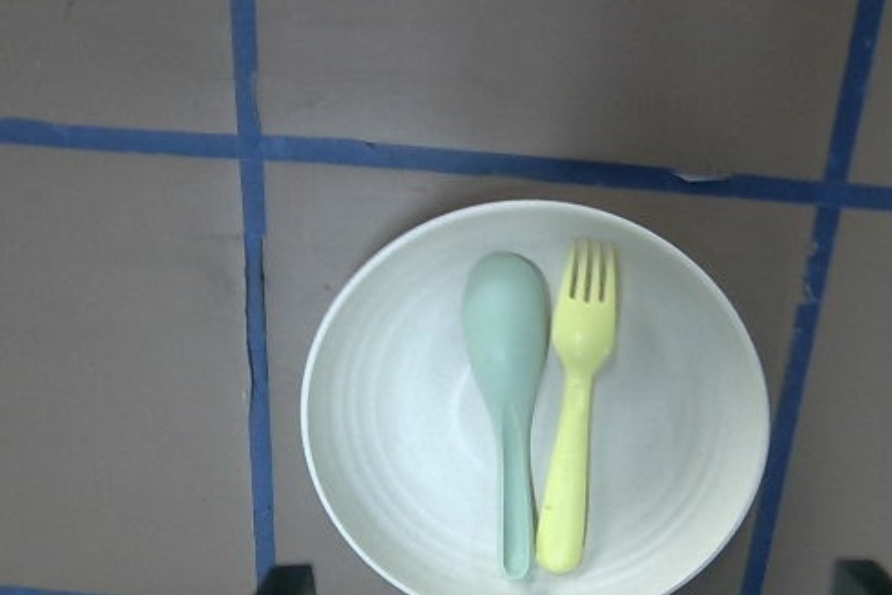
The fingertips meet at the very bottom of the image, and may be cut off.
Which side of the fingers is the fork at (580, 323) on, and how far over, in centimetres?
Right: 1.3 cm.
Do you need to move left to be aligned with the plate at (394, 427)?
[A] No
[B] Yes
[B]
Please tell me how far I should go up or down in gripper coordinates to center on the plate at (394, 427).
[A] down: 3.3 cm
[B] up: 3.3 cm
[A]
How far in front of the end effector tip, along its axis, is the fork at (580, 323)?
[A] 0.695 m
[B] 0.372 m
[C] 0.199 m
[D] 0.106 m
[C]
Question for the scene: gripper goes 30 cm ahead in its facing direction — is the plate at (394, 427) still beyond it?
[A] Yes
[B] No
[B]
